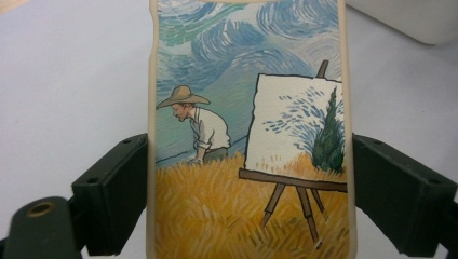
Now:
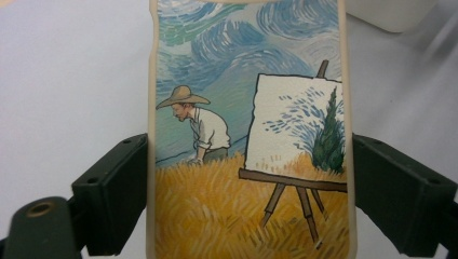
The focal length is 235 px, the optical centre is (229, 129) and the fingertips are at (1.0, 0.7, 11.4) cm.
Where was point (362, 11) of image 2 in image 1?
[395, 19]
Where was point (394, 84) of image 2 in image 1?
[428, 95]
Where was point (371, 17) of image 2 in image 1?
[406, 28]
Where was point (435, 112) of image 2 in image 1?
out of view
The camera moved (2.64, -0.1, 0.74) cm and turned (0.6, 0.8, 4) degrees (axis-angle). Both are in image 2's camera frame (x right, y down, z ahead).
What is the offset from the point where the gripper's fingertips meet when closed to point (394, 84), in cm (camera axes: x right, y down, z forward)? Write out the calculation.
In image 1: (428, 95)
Lens distortion: small
Corrected for the turn = (428, 95) rotated by (-0.6, -0.8, -4) degrees = (419, 84)
Shift in x = 419 - 394 = 25 px
Pixels from centre = 419 - 229 = 190 px
Depth = (focal length * move right - pixels from centre * move ahead) / shift = (235 * 2.64 - 190 * 0.74) / 25 = (620.4 - 140.6) / 25 = 479.8 / 25 = 19.2 cm
Right of the camera ≈ 13.7 cm
Down from the camera ≈ -3.7 cm
Offset = (right, down, depth) - fingertips = (13.7, -3.7, 19.2) - (1.0, 0.7, 11.4) = (12.7, -4.4, 7.8) cm
Between the fingers? no
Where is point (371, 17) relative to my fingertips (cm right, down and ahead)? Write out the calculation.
In image 1: (406, 28)
Lens distortion: small
Corrected for the turn = (406, 28) rotated by (-0.6, -0.8, -4) degrees = (393, 20)
Shift in x = 393 - 371 = 22 px
Pixels from centre = 393 - 229 = 164 px
Depth = (focal length * move right - pixels from centre * move ahead) / shift = (235 * 2.64 - 164 * 0.74) / 22 = (620.4 - 121.36) / 22 = 499.04 / 22 = 22.7 cm
Right of the camera ≈ 13.9 cm
Down from the camera ≈ -10.9 cm
Offset = (right, down, depth) - fingertips = (13.9, -10.9, 22.7) - (1.0, 0.7, 11.4) = (12.9, -11.6, 11.3) cm
Between the fingers? no
